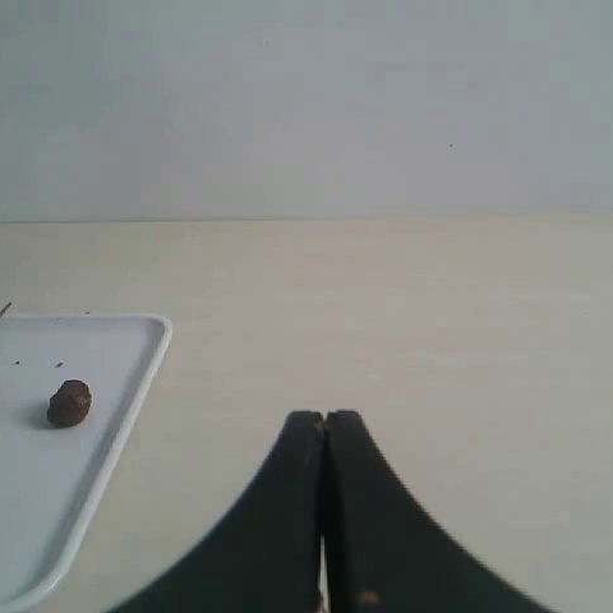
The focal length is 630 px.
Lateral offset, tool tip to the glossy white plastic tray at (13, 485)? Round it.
Roughly 18 centimeters to the left.
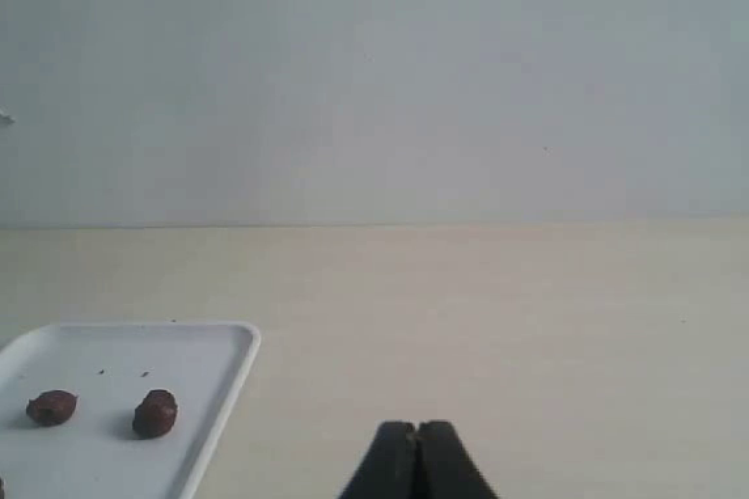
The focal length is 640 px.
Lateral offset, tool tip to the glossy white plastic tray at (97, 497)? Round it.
Roughly 18 centimeters to the left.
